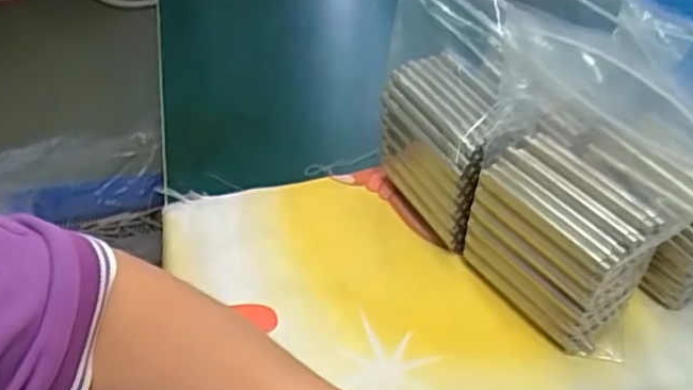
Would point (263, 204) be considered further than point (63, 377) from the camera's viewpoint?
Yes

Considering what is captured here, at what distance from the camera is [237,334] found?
312mm

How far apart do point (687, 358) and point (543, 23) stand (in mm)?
216

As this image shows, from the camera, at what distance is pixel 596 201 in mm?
337

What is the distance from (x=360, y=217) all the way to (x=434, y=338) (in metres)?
0.118

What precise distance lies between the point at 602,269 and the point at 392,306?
136 millimetres

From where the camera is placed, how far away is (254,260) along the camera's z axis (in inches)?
16.77

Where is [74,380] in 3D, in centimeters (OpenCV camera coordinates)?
(-12.3, 8.6, 30.3)

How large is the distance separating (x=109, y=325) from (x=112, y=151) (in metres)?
0.994

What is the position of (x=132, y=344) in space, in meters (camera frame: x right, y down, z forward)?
(-0.099, 0.071, 0.308)

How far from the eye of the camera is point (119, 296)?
1.055ft

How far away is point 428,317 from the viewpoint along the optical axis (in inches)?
15.16

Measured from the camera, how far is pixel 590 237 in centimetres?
32.2

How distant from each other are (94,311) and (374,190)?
0.230 meters

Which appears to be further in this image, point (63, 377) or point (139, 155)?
point (139, 155)

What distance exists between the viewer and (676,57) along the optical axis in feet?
1.160

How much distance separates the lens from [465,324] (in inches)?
14.90

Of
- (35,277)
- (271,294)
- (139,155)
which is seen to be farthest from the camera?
(139,155)

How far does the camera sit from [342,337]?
381 mm

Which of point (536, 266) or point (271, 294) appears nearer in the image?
point (536, 266)

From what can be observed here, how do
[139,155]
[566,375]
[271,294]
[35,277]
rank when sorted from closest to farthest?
[35,277] → [566,375] → [271,294] → [139,155]

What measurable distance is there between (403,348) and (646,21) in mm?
235

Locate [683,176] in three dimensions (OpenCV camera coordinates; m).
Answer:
(0.199, -0.011, 0.357)
